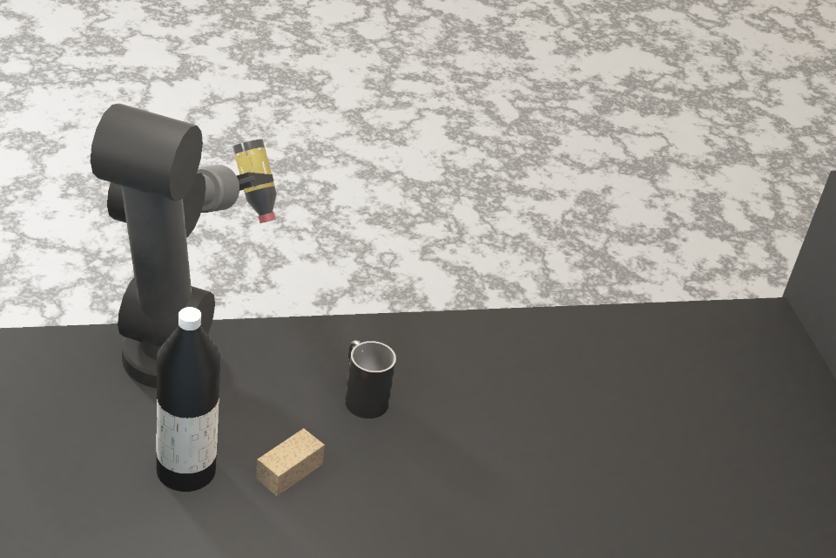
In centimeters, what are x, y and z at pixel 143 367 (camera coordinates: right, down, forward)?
(-43.5, 14.0, 215.1)

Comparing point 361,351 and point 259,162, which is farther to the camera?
point 259,162

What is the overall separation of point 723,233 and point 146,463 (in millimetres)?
2538

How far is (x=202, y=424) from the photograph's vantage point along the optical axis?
6.343ft

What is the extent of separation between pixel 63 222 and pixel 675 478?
221.1 cm

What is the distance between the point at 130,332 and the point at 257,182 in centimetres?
36.4

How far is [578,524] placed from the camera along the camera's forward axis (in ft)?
6.76

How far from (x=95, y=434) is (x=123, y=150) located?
1.600ft

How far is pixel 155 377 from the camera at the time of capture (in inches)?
84.61

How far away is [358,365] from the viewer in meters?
2.12

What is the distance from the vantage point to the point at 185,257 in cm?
203.5

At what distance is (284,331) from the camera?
2.31 meters

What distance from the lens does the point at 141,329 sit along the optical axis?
211.7 cm

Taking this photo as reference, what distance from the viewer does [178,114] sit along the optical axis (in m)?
4.29

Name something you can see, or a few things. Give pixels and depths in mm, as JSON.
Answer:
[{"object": "mug", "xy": [369, 378], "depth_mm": 2120}]

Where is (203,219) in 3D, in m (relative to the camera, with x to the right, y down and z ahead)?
(-0.614, -0.171, 3.894)

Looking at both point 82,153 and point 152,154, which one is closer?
point 152,154

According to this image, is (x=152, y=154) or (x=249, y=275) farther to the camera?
(x=249, y=275)
